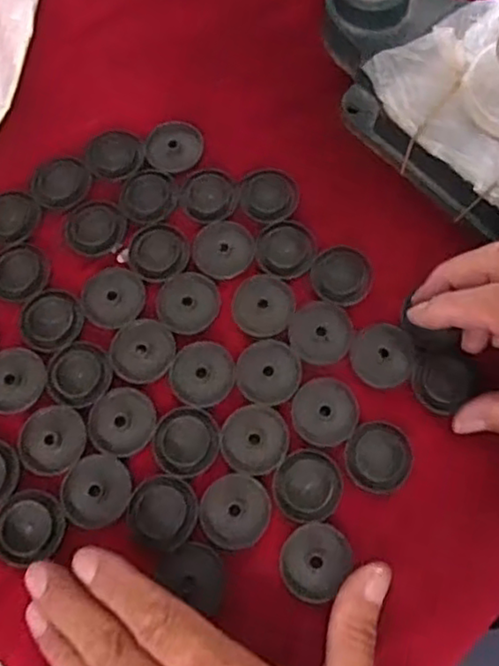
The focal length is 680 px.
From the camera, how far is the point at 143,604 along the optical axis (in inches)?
11.98

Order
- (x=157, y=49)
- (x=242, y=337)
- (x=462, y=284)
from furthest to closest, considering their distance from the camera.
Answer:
(x=157, y=49)
(x=242, y=337)
(x=462, y=284)

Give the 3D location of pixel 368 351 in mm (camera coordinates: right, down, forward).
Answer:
(62, 8, 350)

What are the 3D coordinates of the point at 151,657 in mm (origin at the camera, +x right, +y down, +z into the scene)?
(-39, 130, 298)

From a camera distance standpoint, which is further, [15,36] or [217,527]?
[15,36]

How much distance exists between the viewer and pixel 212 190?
1.244ft

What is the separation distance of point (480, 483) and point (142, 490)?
163 millimetres

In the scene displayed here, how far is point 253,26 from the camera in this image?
1.347ft

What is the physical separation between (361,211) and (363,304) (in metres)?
0.05

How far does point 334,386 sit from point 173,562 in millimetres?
111

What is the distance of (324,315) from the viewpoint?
0.36 metres

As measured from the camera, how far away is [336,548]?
329 mm

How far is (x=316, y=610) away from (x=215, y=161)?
237 mm

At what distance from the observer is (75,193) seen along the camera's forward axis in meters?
0.39

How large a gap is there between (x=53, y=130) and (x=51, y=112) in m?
0.01

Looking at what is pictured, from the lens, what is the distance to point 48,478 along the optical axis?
0.35 m

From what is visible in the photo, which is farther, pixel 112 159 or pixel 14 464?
pixel 112 159

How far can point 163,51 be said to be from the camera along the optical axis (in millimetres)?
413

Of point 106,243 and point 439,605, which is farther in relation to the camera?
point 106,243

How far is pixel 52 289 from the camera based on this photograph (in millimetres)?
374

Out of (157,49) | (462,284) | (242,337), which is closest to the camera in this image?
(462,284)

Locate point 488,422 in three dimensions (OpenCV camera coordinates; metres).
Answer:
(0.115, 0.042, 0.325)

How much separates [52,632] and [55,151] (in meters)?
0.25
